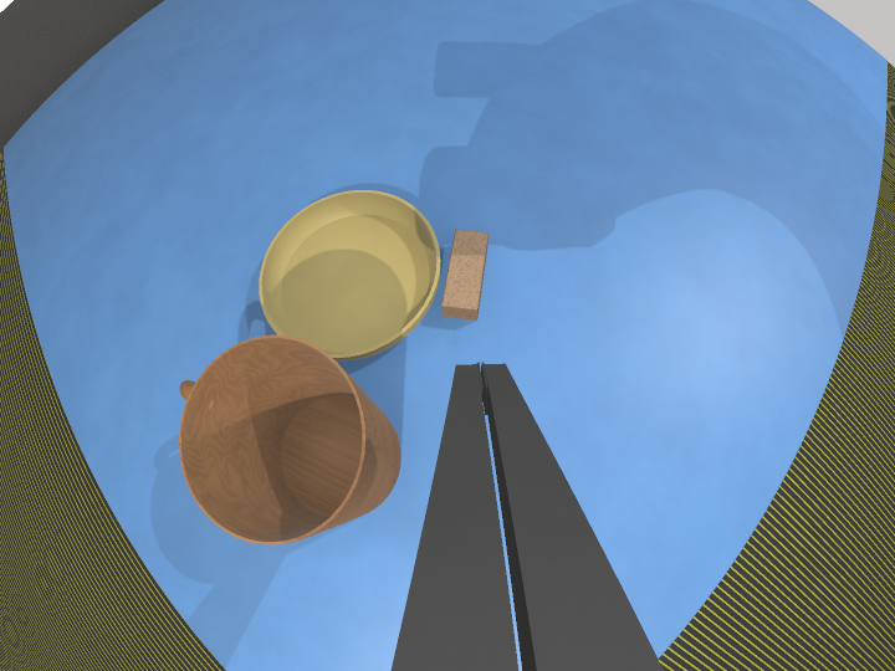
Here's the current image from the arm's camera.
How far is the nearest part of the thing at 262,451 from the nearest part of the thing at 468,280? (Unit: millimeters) 75 millimetres
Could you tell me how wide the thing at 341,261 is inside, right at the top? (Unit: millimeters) 126 millimetres
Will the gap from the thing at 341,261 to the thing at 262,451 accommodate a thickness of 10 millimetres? Yes
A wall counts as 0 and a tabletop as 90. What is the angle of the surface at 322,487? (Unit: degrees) 90°
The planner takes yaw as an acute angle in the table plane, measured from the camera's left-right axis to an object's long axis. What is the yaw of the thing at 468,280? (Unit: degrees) 81°
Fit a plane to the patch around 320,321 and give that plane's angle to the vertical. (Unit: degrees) 90°
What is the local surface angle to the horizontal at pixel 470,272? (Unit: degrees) 0°
